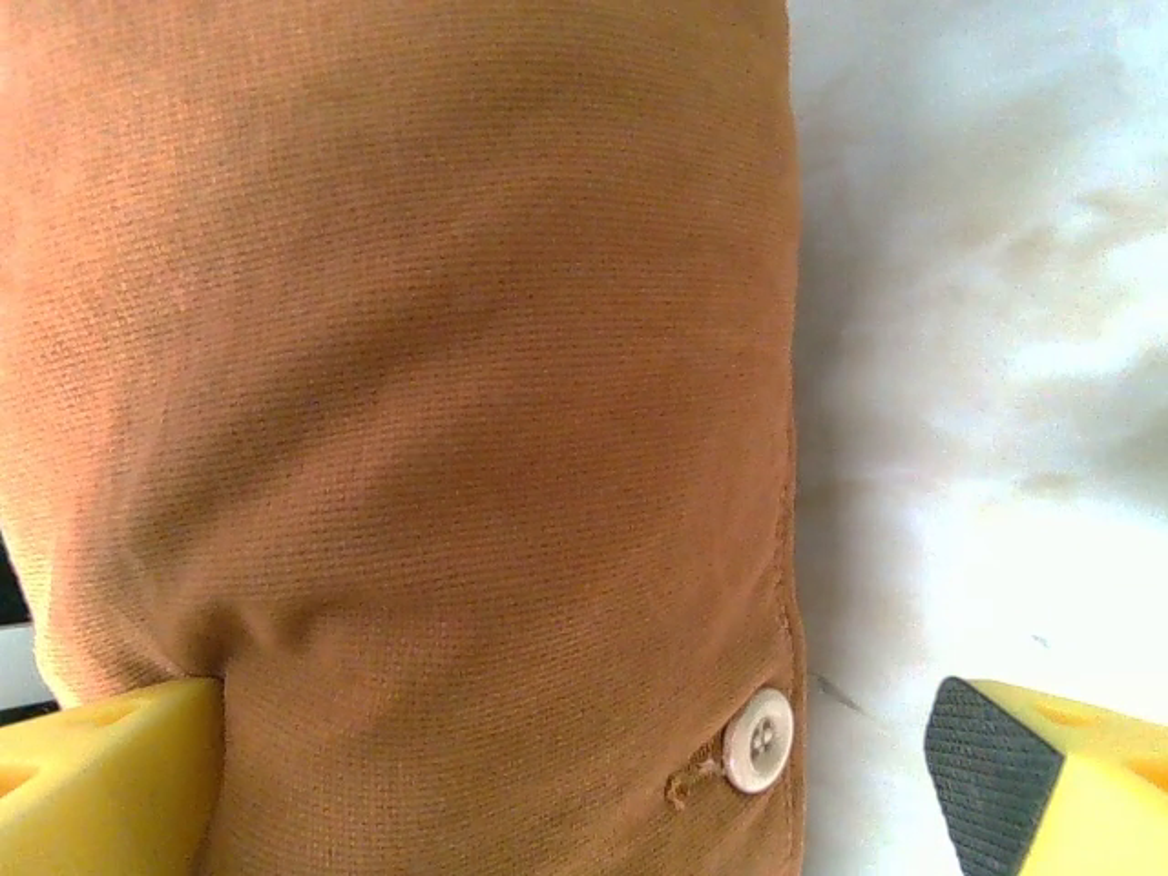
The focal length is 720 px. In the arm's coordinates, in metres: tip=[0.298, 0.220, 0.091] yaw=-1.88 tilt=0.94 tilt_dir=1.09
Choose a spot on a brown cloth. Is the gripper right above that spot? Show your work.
Brown cloth: pixel (398, 300)
Going straight down, the gripper lands at: (589, 717)
Error right in the picture ≈ -0.010 m
Error up in the picture ≈ 0.054 m
Picture right, in the arm's axes = (cos(yaw), sin(yaw)) = (cos(-1.88), sin(-1.88)) = (-0.304, -0.953)
Picture up, in the arm's axes = (-sin(yaw), cos(yaw)) = (0.953, -0.304)
Move = error right * picture right + error up * picture up = -0.010 * (-0.304, -0.953) + 0.054 * (0.953, -0.304) = (0.055, -0.007) m
New position = tip + move = (0.298, 0.220) + (0.055, -0.007) = (0.353, 0.213) m
Length of the move = sqrt(0.055^2 + (-0.007)^2) = 0.055 m
Lined up (within 0.02 m)? 0.055 >= 0.02, so no
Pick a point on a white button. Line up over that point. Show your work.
White button: pixel (760, 734)
Going straight down, the gripper lands at: (589, 717)
Error right in the picture ≈ 0.006 m
Error up in the picture ≈ -0.014 m
Picture right, in the arm's axes = (cos(yaw), sin(yaw)) = (cos(-1.88), sin(-1.88)) = (-0.304, -0.953)
Picture up, in the arm's axes = (-sin(yaw), cos(yaw)) = (0.953, -0.304)
Move = error right * picture right + error up * picture up = 0.006 * (-0.304, -0.953) + (-0.014) * (0.953, -0.304) = (-0.015, -0.001) m
New position = tip + move = (0.298, 0.220) + (-0.015, -0.001) = (0.283, 0.219) m
Length of the move = sqrt((-0.015)^2 + (-0.001)^2) = 0.015 m
Already lined up (within 0.02 m)? 0.015 < 0.02, so yes
